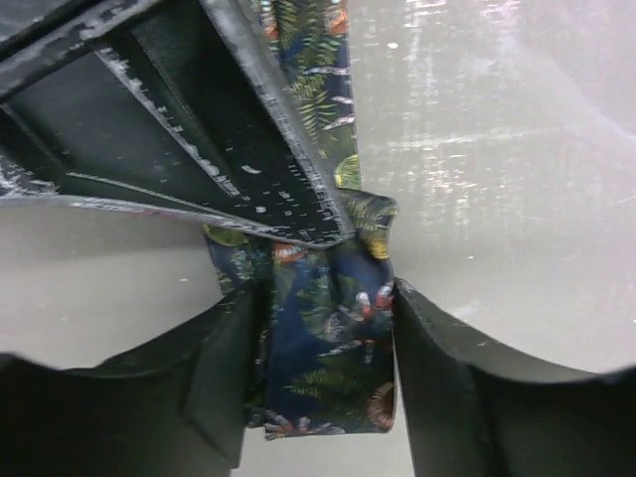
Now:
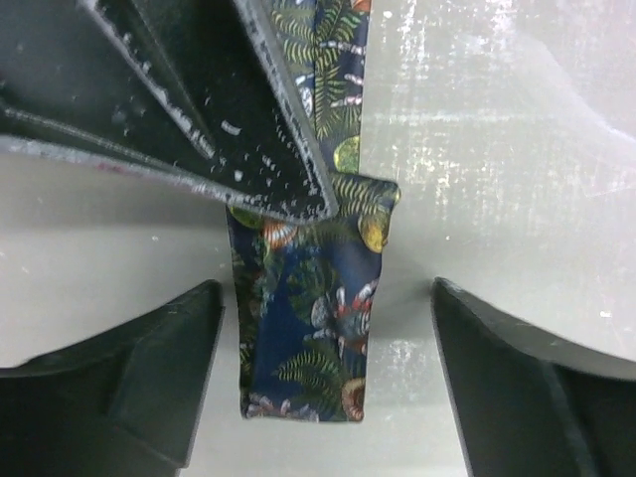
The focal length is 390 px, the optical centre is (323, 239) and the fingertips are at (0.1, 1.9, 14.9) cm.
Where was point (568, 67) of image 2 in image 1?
[579, 78]
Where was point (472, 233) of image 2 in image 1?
[496, 249]
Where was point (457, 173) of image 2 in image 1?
[476, 192]
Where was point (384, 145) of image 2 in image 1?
[400, 172]
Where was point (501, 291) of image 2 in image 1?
[528, 304]
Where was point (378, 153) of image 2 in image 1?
[394, 180]
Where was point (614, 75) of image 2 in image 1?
[627, 81]
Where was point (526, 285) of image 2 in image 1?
[553, 297]
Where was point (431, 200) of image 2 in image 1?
[452, 221]
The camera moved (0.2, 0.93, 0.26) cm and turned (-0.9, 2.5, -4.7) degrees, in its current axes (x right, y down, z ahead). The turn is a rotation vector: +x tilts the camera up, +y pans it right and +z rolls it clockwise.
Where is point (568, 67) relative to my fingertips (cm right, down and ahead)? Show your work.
Match in image 1: (579, 78)
Lens distortion: small
With the camera's turn undone = (579, 78) rotated by (0.9, -2.5, 4.7) degrees = (569, 96)
Parallax in y = 96 - 67 = 29 px
Pixels from centre = 96 - 239 = -143 px
Depth = (focal length * move down - pixels from centre * move ahead) / parallax = (390 * 0.93 - (-143) * 0.26) / 29 = (362.7 - (-37.18)) / 29 = 399.88 / 29 = 13.8 cm
Right of the camera ~ 8.8 cm
Down from the camera ~ -6.2 cm
From the fingertips = (right, down, depth) - fingertips = (8.8, -6.2, 13.8) - (0.1, 1.9, 14.9) = (8.7, -8.1, -1.1) cm
Is that point where the fingertips would close? no
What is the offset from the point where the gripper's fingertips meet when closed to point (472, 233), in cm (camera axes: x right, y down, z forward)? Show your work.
Match in image 1: (496, 249)
Lens distortion: small
With the camera's turn undone = (496, 249) rotated by (0.9, -2.5, 4.7) degrees = (475, 256)
Parallax in y = 256 - 233 = 23 px
Pixels from centre = 256 - 239 = 17 px
Depth = (focal length * move down - pixels from centre * move ahead) / parallax = (390 * 0.93 - 17 * 0.26) / 23 = (362.7 - 4.42) / 23 = 358.28 / 23 = 15.6 cm
Right of the camera = (x - centre x) * depth / focal length = (472 - 323) * 15.6 / 390 = 6.0 cm
Down from the camera = (y - centre y) * depth / focal length = (233 - 239) * 15.6 / 390 = -0.2 cm
From the fingertips = (right, down, depth) - fingertips = (6.0, -0.2, 15.6) - (0.1, 1.9, 14.9) = (5.9, -2.1, 0.7) cm
Is that point where the fingertips would close? no
